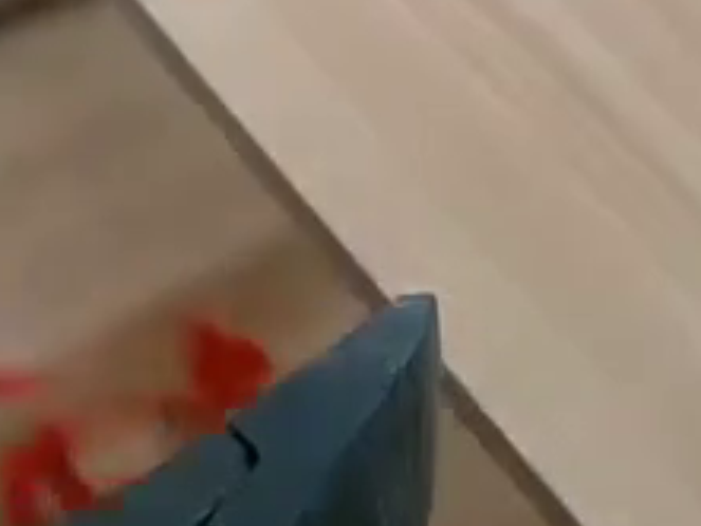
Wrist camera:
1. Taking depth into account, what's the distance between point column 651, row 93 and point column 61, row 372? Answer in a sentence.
The vector from point column 651, row 93 to point column 61, row 372 has a length of 22.1 cm.
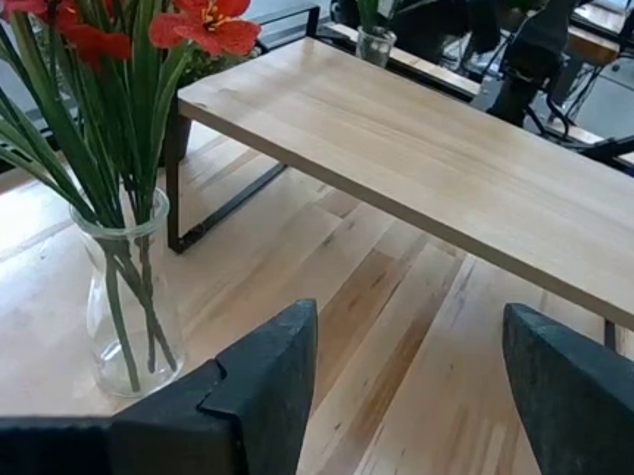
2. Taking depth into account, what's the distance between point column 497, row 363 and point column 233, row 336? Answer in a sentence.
The vector from point column 497, row 363 to point column 233, row 336 has a length of 22.5 cm.
